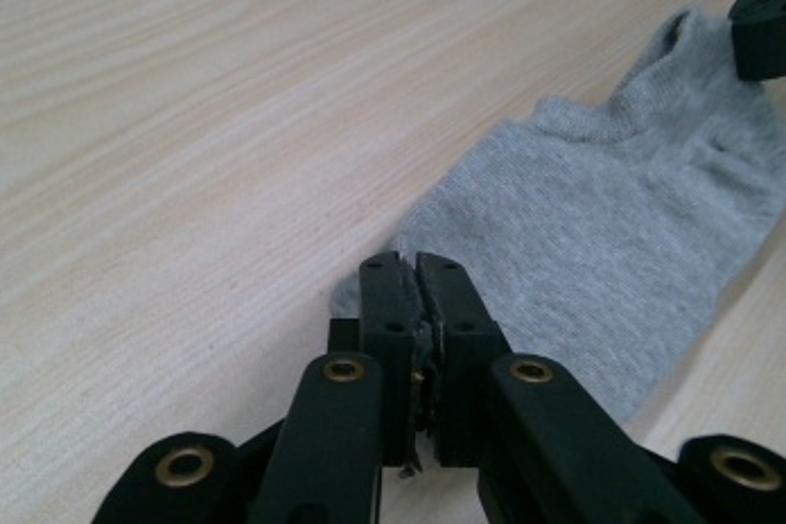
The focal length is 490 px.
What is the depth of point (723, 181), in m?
0.16
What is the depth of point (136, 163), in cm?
16.2
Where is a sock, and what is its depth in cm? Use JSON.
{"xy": [610, 247], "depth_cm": 14.2}
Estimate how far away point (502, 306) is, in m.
0.13
